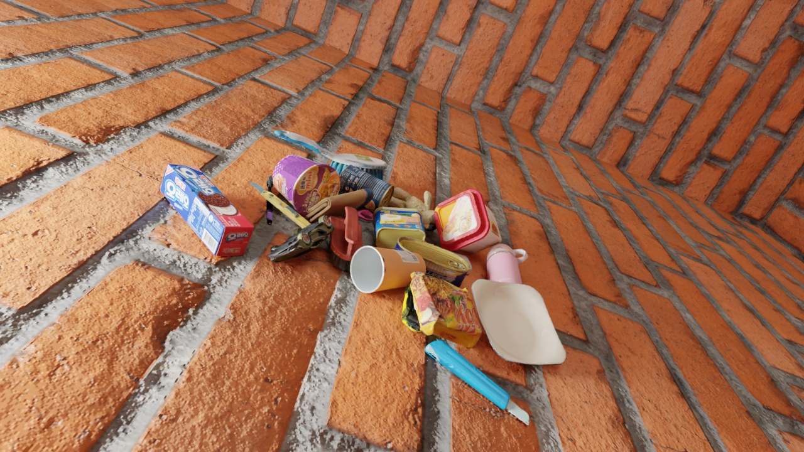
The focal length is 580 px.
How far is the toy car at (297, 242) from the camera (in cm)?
96.6
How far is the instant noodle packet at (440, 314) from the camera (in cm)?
93.0
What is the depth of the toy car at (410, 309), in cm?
94.6
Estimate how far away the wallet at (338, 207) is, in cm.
111.6
